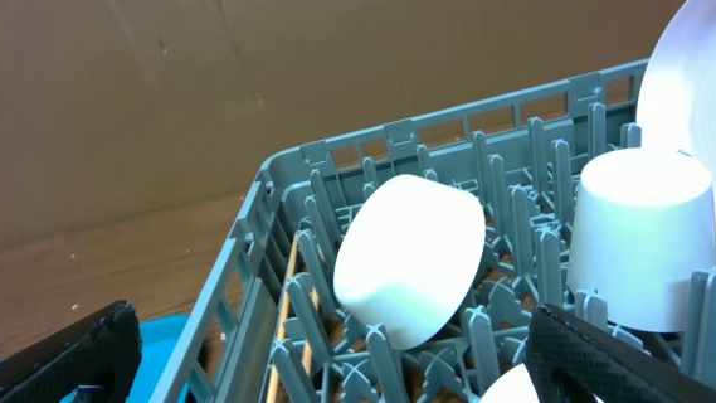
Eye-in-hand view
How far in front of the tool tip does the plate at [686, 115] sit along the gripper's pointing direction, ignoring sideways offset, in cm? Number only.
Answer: 22.1
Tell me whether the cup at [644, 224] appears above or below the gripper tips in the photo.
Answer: above
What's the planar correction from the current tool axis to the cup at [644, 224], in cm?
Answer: right 15.7; down 3.7
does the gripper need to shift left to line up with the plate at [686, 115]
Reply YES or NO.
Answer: NO
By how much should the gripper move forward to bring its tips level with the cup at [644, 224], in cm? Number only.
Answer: 10.5
